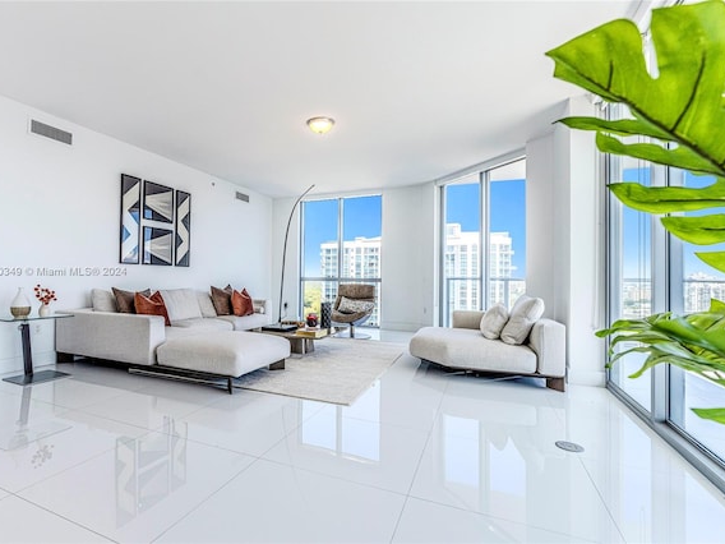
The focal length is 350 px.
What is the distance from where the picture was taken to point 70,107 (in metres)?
3.69

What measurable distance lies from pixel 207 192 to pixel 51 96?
259cm

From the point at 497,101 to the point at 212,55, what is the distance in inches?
102

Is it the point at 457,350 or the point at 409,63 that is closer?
the point at 409,63

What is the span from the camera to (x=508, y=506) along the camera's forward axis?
159 cm

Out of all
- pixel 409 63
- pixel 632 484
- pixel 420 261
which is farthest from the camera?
pixel 420 261

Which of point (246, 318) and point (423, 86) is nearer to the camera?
point (423, 86)

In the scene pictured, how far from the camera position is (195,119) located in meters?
3.91

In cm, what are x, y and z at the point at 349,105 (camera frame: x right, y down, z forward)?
(-13, -169, 353)

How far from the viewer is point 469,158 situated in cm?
508

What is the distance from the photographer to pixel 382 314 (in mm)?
6827

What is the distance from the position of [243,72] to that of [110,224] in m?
2.85

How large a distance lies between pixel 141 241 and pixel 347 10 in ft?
13.4

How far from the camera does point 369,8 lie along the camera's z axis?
2.27m

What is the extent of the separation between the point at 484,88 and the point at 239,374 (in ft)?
11.1

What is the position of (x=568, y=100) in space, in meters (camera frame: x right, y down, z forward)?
(2.04, -1.69, 3.36)

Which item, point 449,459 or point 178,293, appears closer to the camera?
point 449,459

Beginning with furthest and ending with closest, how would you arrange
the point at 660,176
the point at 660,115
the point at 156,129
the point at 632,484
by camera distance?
the point at 156,129, the point at 660,176, the point at 632,484, the point at 660,115

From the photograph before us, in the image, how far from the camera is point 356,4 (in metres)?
2.25

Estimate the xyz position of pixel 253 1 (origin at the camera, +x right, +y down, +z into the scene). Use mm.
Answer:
(-698, -1738, 2253)

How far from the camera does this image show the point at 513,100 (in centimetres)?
337

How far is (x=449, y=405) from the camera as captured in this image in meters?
2.79

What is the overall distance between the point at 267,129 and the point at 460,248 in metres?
3.59
